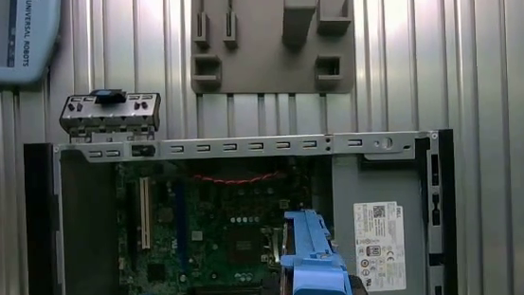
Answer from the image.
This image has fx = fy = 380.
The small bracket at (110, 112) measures 4.2 cm across.
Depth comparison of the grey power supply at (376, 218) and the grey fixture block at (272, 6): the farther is the grey fixture block.
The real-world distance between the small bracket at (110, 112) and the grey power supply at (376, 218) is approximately 26.3 cm.
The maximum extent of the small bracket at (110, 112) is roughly 9.3 cm.
